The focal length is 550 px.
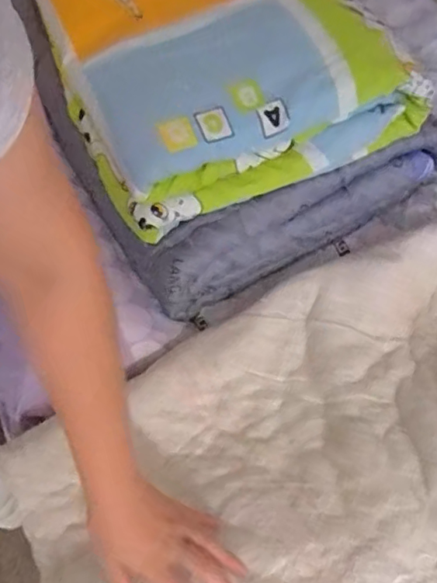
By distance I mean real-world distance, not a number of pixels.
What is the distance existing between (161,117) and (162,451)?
390 mm

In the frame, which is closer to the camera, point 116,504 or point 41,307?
point 41,307

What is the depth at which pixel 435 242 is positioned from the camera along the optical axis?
2.556 ft

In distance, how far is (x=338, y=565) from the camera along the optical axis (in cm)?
55.0

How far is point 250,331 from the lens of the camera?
735 mm

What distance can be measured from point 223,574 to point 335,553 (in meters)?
0.11

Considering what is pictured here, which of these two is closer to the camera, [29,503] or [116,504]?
[116,504]

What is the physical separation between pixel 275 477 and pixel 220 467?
65 millimetres

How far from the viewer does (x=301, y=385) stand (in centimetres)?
70.5

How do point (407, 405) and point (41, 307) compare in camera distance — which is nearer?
point (41, 307)

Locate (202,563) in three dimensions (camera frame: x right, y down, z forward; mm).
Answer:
(-15, 259, 534)

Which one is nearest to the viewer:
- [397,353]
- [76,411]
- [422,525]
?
[76,411]

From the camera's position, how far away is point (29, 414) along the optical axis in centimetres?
73.3

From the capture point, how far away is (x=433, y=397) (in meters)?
0.66

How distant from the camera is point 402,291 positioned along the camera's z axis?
2.492ft

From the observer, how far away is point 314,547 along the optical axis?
56.5 cm

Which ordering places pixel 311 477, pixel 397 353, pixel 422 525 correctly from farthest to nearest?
pixel 397 353 > pixel 311 477 > pixel 422 525

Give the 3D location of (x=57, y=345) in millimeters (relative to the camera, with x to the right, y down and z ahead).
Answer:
(-120, 41, 419)

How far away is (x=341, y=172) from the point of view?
2.342ft

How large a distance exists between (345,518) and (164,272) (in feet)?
1.13

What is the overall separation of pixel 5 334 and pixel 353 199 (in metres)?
0.53

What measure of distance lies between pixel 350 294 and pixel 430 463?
0.780 ft

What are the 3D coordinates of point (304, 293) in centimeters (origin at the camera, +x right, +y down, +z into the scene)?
(11.7, 0.3, 75.0)
